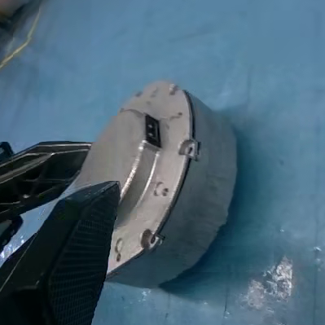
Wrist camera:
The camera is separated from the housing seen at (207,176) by 14.0 cm.
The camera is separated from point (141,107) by 17.6 cm.
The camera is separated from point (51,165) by 17.2 cm.
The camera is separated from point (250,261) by 14.9 cm.
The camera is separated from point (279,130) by 16.4 cm.
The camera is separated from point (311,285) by 12.4 cm.
